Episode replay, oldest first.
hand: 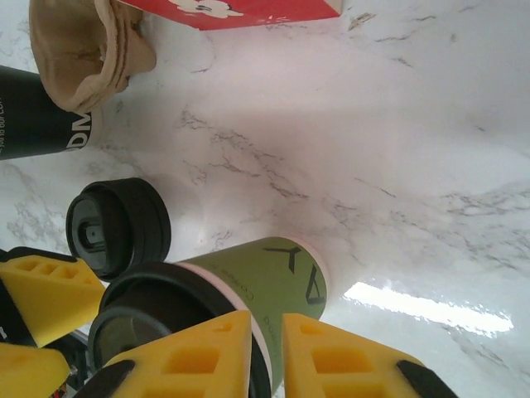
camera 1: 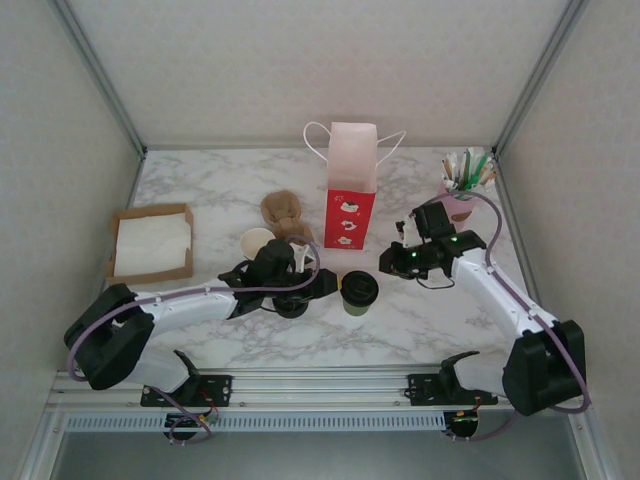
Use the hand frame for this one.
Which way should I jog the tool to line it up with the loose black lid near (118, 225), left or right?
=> Left
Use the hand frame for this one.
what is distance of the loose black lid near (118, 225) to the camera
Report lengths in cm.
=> 25.7 centimeters
